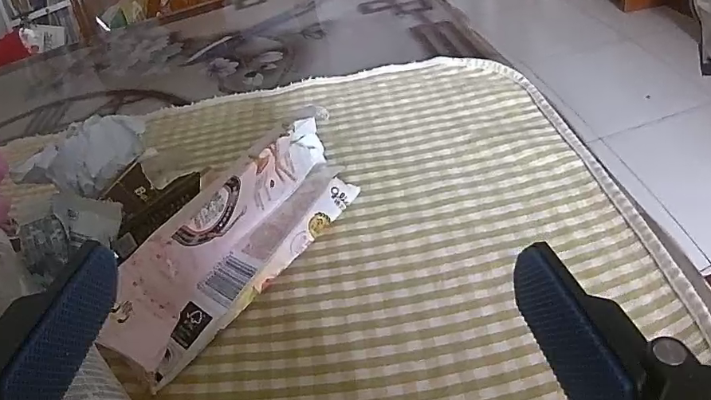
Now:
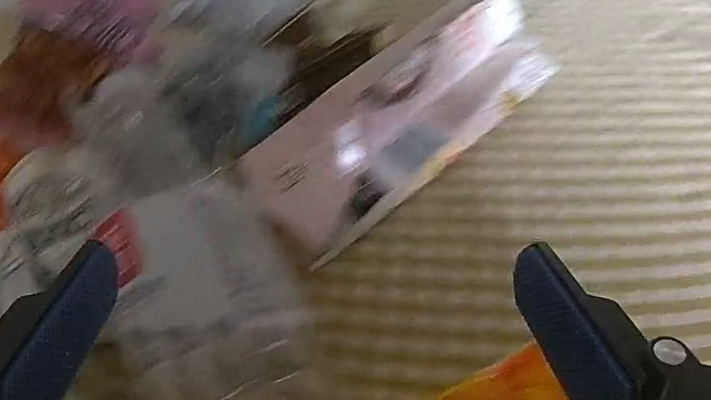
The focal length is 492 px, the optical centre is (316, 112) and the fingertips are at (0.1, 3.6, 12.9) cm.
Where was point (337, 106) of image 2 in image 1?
[159, 247]
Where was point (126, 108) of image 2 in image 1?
out of view
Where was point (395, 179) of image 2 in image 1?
[217, 308]
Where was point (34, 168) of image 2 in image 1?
out of view
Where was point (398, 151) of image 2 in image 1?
[217, 282]
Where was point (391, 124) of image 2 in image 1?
[209, 259]
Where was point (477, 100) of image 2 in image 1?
[288, 227]
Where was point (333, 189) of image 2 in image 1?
[160, 322]
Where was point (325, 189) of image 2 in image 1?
[153, 322]
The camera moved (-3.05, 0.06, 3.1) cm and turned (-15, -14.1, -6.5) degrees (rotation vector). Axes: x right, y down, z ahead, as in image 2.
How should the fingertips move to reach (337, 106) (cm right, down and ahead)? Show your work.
Same point in image 1: (159, 247)
Lens distortion: too large to triangulate
Depth ~ 21.3 cm
Right of the camera = (x - centre x) * depth / focal length = (337 - 316) * 21.3 / 492 = 0.9 cm
Down from the camera = (y - centre y) * depth / focal length = (106 - 112) * 21.3 / 492 = -0.3 cm
Offset = (right, down, depth) - fingertips = (0.9, -0.3, 21.3) - (0.1, 3.6, 12.9) = (0.8, -3.9, 8.4) cm
Between the fingers? no
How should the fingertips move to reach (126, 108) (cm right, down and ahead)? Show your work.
Same point in image 1: out of view, so can't triangulate
Depth ~ 21.0 cm
Right of the camera ~ -8.6 cm
Down from the camera ~ -0.1 cm
Offset = (right, down, depth) - fingertips = (-8.6, -0.1, 21.0) - (0.1, 3.6, 12.9) = (-8.7, -3.7, 8.1) cm
Between the fingers? no
